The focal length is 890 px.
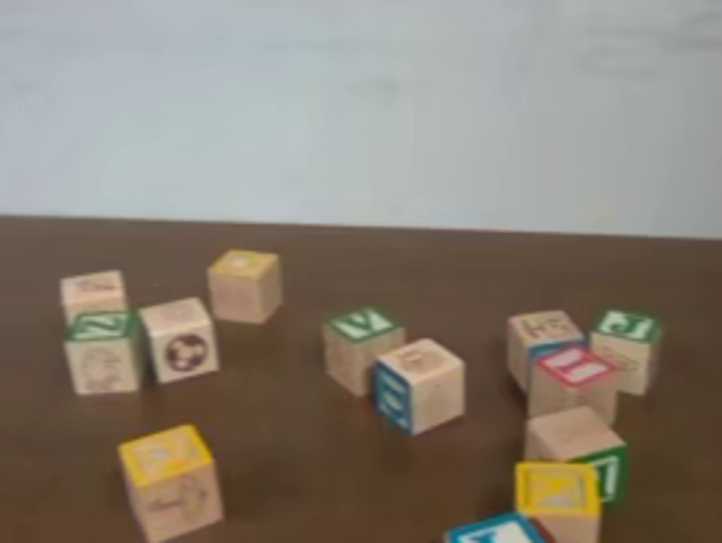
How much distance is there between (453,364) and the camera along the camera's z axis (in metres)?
0.407

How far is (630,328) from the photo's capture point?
0.427 metres

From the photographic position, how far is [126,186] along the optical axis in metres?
0.654

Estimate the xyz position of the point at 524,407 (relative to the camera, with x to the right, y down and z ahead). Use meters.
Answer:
(0.080, 0.066, 0.421)

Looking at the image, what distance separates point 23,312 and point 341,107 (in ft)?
0.773

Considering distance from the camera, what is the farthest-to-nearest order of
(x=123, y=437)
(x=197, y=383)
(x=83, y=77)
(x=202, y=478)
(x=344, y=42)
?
(x=83, y=77)
(x=344, y=42)
(x=197, y=383)
(x=123, y=437)
(x=202, y=478)

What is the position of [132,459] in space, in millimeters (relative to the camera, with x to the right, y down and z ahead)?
(-88, 74, 355)

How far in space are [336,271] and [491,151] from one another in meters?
0.134

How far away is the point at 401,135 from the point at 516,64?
8.9cm

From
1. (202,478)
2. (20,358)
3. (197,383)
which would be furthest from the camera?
(20,358)

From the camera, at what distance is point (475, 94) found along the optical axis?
0.584 m

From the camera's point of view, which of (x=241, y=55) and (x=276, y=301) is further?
(x=241, y=55)

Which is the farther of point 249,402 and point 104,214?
point 104,214

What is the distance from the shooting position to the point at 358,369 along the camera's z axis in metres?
0.436

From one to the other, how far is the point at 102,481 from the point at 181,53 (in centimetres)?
31.8

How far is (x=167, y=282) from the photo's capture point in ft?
1.848

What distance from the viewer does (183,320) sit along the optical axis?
456mm

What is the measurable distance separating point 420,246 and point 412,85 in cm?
10.5

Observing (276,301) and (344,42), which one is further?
(344,42)

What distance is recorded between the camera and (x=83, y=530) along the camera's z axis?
36.1 cm

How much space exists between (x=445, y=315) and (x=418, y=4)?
0.201 m

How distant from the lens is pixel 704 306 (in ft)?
1.656

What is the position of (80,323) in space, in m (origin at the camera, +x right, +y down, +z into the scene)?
(-0.138, 0.027, 0.459)
